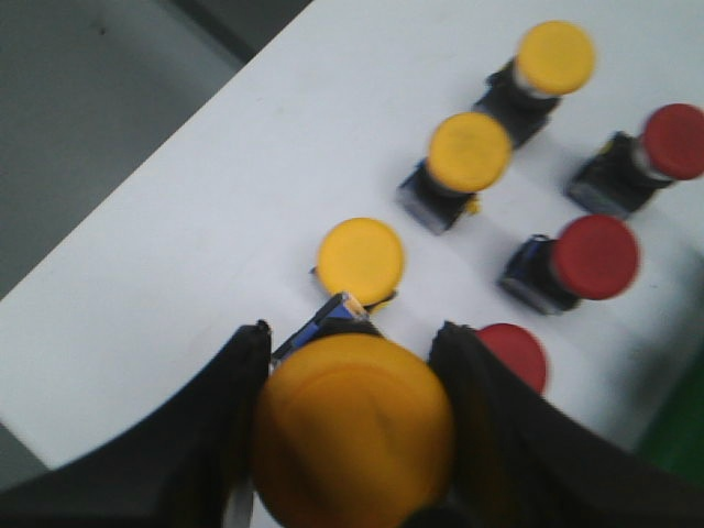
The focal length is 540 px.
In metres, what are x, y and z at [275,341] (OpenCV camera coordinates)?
(-0.041, 0.055, 0.289)

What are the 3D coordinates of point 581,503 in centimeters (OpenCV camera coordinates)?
(2.6, 3.0, 6.2)

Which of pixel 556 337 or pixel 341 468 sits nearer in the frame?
pixel 341 468

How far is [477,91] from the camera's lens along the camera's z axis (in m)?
0.33

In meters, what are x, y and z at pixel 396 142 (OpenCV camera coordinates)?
(0.026, -0.058, 0.323)

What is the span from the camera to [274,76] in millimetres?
327

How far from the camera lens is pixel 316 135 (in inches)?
12.61

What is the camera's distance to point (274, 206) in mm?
307

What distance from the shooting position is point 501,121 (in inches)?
11.73

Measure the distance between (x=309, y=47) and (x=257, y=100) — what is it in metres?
0.05

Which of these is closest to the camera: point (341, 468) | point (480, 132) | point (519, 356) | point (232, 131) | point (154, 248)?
point (341, 468)

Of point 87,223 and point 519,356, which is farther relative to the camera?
point 87,223

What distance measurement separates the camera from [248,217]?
1.000 ft

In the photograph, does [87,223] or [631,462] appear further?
[87,223]

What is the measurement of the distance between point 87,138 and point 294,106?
897 mm

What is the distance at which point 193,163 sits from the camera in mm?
310

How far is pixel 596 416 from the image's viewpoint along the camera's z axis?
11.46 inches

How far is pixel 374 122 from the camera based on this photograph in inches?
12.79

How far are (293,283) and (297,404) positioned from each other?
0.20 metres

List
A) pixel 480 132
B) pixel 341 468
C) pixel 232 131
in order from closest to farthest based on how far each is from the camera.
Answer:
1. pixel 341 468
2. pixel 480 132
3. pixel 232 131

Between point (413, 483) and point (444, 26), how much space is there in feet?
1.00

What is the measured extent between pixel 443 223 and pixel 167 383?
6.54 inches

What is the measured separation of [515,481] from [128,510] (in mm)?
51
